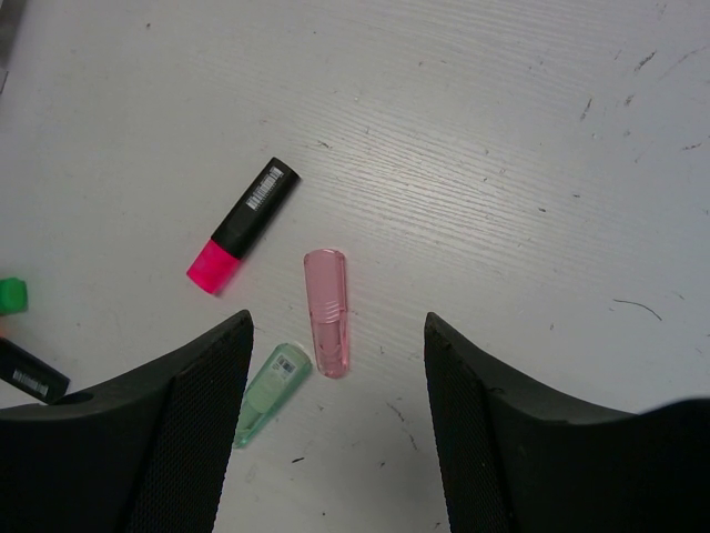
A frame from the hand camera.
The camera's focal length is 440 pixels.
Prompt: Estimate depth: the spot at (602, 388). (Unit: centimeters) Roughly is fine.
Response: I'd say 26 cm.

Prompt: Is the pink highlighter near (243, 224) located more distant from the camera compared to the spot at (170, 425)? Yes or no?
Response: yes

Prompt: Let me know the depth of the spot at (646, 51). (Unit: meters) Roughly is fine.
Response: Depth: 0.26 m.

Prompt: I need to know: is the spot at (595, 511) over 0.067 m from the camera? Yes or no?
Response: no

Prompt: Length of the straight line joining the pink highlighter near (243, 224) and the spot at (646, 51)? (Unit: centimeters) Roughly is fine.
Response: Approximately 28 cm.

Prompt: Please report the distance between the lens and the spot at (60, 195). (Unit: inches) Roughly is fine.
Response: Depth: 14 in.

